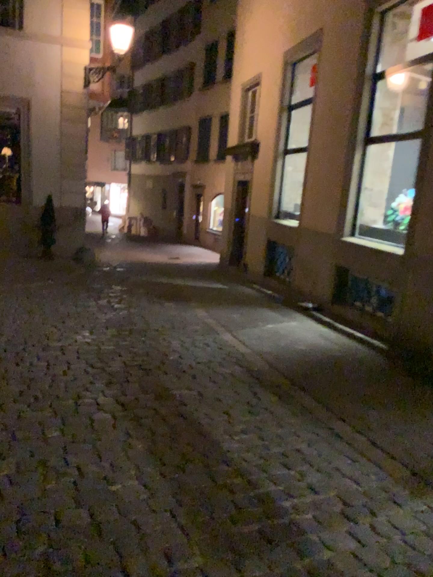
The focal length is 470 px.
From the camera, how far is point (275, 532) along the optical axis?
6.88ft

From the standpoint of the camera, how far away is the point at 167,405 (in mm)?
3375

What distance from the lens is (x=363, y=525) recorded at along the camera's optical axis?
87.4 inches

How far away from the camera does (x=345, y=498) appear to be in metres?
2.42

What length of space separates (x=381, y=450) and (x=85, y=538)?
6.25 ft

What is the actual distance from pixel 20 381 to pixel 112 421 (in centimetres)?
95

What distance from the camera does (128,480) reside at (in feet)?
7.79

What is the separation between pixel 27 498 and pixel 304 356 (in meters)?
3.27

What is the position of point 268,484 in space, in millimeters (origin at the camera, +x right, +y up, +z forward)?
(277, -1064, 2473)

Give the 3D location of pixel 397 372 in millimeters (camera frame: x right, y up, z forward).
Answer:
(1722, -853, 4473)

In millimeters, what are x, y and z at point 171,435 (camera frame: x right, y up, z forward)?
(-275, -951, 2928)

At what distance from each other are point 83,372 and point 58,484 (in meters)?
1.65

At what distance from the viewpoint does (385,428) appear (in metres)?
3.31

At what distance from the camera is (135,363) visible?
4246 millimetres

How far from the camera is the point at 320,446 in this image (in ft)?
9.81

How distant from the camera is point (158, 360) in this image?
4379 mm

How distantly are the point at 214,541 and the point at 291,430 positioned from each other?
131 centimetres
